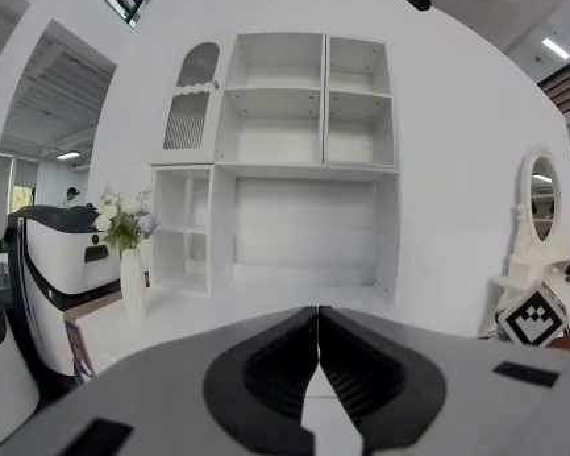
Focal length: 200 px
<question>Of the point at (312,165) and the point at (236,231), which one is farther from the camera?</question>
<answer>the point at (236,231)</answer>
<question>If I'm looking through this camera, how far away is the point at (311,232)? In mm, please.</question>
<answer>948 mm</answer>
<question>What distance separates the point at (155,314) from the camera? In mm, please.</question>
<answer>563 mm</answer>
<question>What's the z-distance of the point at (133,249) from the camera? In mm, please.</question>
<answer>503 mm</answer>
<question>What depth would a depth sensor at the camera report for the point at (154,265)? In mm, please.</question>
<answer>760 mm</answer>
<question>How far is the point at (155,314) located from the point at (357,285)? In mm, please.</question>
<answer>818 mm</answer>
